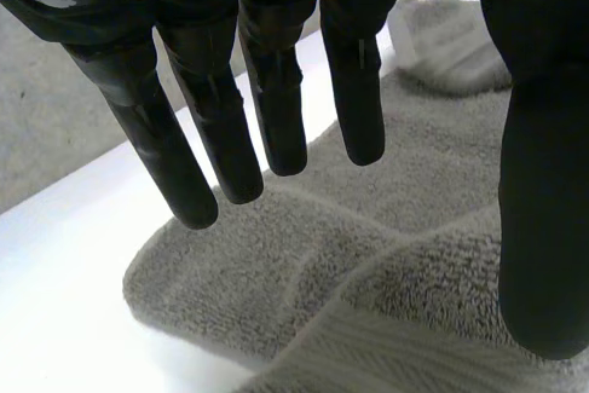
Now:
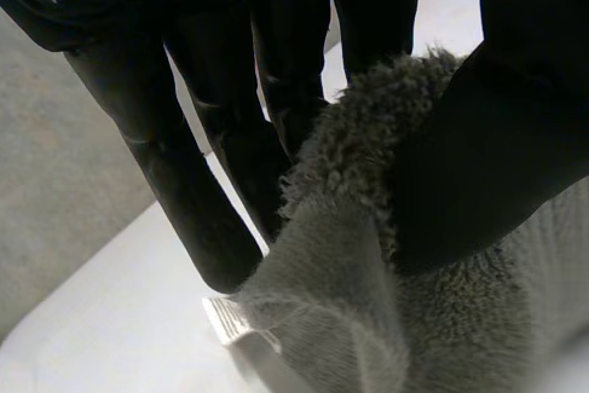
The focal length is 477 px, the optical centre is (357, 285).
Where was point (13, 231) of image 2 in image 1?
out of view
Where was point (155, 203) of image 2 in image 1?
[34, 197]
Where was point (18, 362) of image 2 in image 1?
out of view
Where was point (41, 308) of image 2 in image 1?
out of view
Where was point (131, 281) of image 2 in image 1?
out of view
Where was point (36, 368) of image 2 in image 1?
out of view
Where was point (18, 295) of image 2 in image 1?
out of view
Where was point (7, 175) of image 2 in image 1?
out of view
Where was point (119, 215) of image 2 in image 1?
out of view
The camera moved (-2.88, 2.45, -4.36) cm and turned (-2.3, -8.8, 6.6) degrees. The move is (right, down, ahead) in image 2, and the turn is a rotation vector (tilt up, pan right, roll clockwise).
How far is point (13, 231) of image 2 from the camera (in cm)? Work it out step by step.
Same point in image 1: out of view, so can't triangulate
Depth ≈ 61.9 cm
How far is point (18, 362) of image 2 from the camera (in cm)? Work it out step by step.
Same point in image 1: out of view, so can't triangulate
Depth ≈ 56.4 cm
